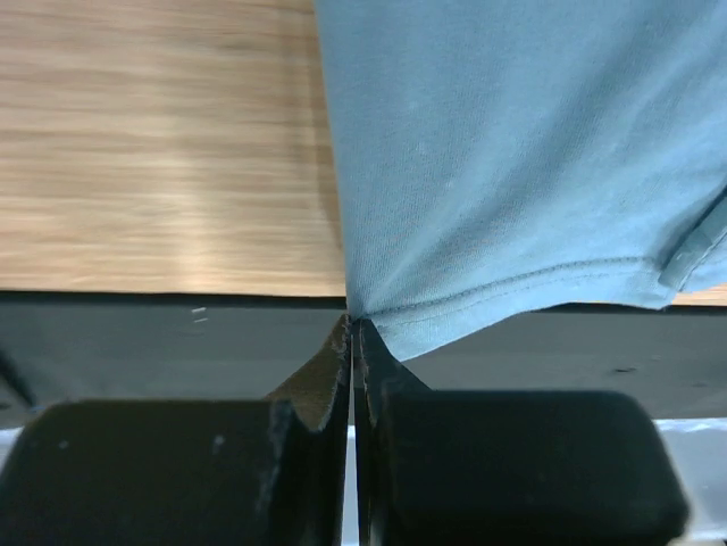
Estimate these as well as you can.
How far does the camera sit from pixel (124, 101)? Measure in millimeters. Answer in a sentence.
Along the camera's viewing axis, pixel (124, 101) is 108 mm out.

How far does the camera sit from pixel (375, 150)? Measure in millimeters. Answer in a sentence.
Along the camera's viewing axis, pixel (375, 150) is 117 mm out.

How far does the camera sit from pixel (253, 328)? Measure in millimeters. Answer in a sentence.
Along the camera's viewing axis, pixel (253, 328) is 179 mm out.

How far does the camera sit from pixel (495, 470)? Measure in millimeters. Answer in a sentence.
Along the camera's viewing axis, pixel (495, 470) is 31 mm out.

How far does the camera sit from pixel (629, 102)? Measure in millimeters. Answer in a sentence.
Along the camera's viewing axis, pixel (629, 102) is 112 mm out.

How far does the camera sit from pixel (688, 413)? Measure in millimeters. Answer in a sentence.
Along the camera's viewing axis, pixel (688, 413) is 270 mm out.

